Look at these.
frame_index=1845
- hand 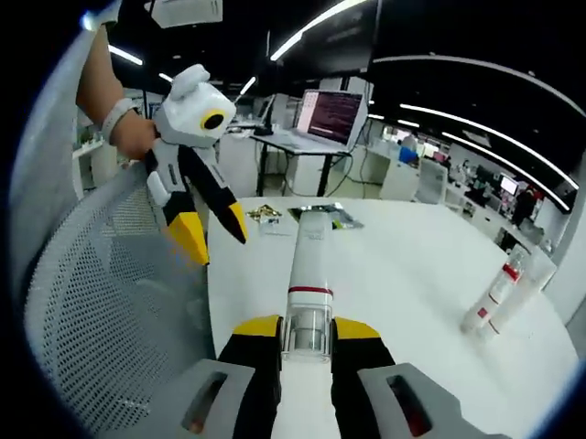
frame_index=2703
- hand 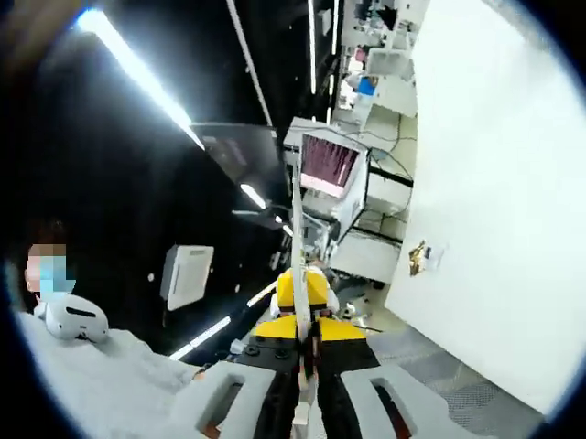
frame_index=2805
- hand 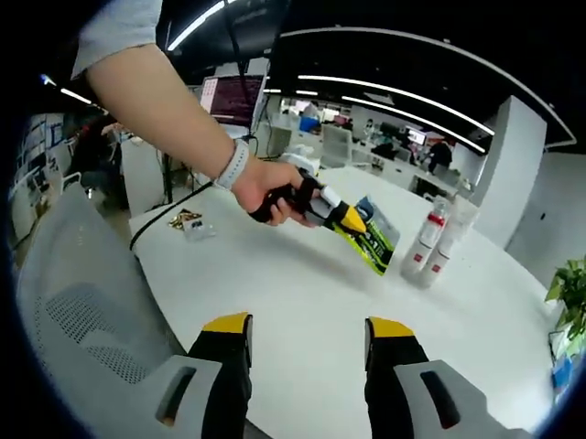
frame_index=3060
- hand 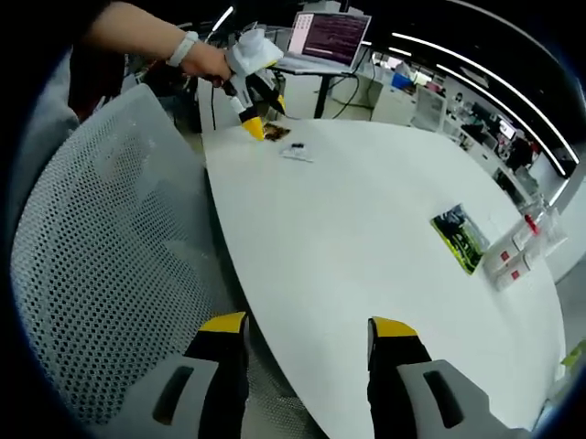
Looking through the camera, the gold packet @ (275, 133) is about 0.350 metres away.
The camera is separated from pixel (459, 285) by 0.204 metres.
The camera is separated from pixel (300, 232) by 0.215 metres.
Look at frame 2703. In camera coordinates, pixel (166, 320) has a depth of 2.219 metres.
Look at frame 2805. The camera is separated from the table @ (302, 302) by 0.256 metres.
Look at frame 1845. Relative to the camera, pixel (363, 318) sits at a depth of 0.232 metres.
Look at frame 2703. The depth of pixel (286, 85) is 3.472 metres.
